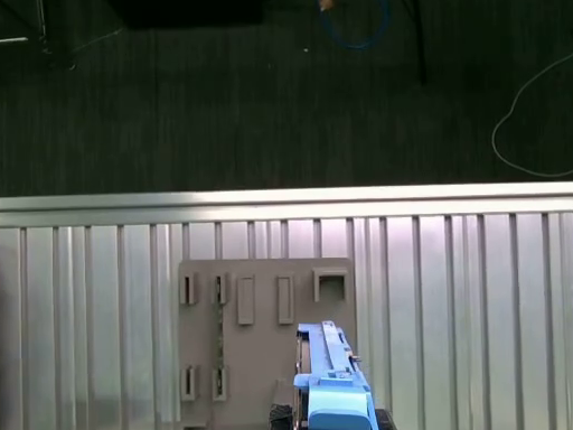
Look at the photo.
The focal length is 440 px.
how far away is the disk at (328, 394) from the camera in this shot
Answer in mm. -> 126 mm
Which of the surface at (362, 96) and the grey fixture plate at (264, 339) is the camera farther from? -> the surface at (362, 96)
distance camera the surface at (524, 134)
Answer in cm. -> 136.0 cm
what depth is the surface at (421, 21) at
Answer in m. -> 1.317 m
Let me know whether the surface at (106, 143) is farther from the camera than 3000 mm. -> no
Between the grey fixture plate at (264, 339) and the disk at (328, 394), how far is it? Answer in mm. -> 402 mm
